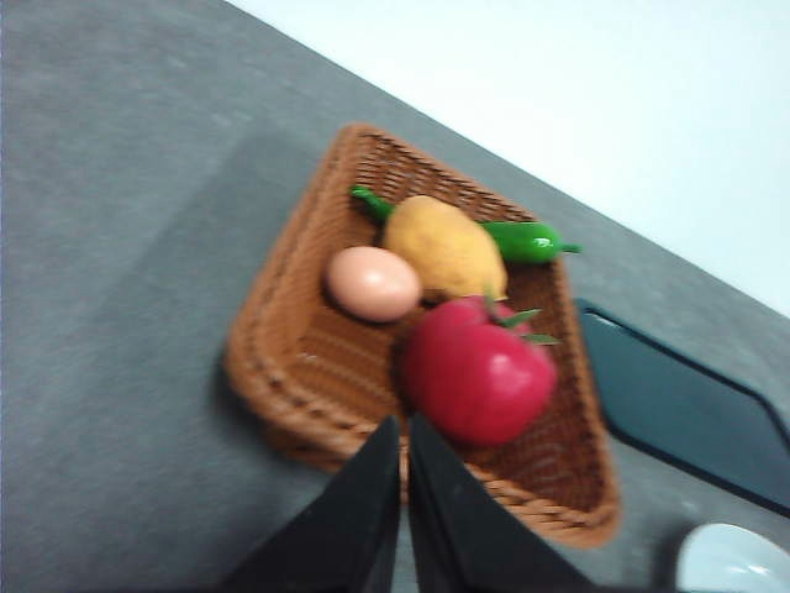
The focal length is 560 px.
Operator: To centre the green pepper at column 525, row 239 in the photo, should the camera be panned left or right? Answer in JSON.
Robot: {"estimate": "right"}
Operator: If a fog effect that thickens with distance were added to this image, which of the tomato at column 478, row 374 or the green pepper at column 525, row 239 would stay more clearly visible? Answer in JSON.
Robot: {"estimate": "the tomato"}
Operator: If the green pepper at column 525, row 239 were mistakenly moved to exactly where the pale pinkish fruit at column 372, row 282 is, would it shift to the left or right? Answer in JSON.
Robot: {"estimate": "left"}
